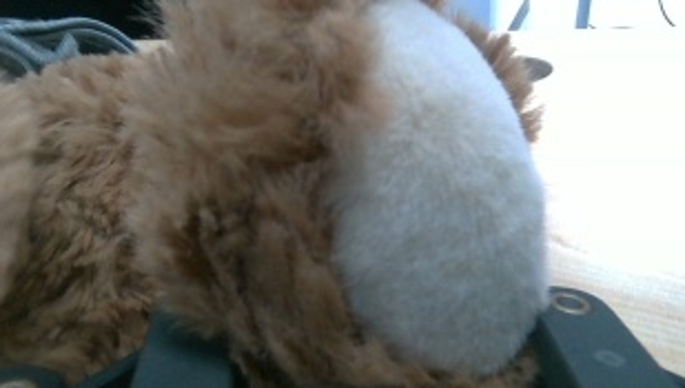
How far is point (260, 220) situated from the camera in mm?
60

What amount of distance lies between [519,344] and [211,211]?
47 millimetres

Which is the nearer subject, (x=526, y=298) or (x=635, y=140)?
(x=526, y=298)

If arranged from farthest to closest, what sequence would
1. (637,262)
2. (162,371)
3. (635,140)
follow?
(635,140)
(637,262)
(162,371)

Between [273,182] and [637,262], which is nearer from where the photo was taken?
[273,182]

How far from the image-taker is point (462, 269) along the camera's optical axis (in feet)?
0.205

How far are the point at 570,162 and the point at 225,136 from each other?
9.51 inches

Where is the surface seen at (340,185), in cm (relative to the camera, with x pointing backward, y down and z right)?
(-6.0, -0.1, 0.0)

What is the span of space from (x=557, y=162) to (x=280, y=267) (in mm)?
238

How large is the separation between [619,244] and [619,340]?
16.0 cm

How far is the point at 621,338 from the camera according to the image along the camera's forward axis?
69 mm

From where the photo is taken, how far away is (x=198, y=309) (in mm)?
64

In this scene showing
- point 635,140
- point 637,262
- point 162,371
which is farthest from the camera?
point 635,140

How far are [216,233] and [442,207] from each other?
29mm

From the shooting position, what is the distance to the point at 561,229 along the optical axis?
0.725ft

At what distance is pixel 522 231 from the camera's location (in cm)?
6.6

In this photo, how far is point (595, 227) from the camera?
8.60 inches

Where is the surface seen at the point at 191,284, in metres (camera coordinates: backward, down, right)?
(-0.064, 0.012, -0.020)

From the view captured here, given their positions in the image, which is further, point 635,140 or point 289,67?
point 635,140

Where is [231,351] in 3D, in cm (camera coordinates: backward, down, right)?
(-6.4, 2.1, -1.5)

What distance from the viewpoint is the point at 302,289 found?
0.060 m

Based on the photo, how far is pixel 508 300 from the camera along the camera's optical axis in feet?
0.217
